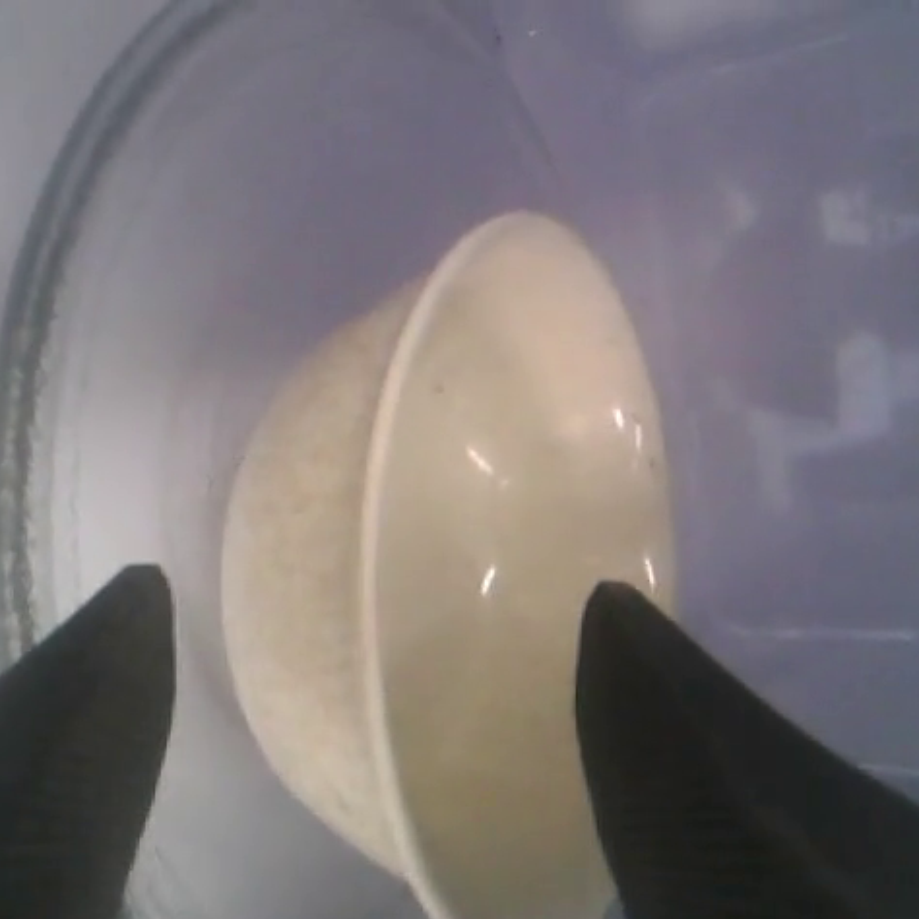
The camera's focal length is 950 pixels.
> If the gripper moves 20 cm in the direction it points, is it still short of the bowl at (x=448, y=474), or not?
no
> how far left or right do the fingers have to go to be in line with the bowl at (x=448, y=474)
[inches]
0.4 right
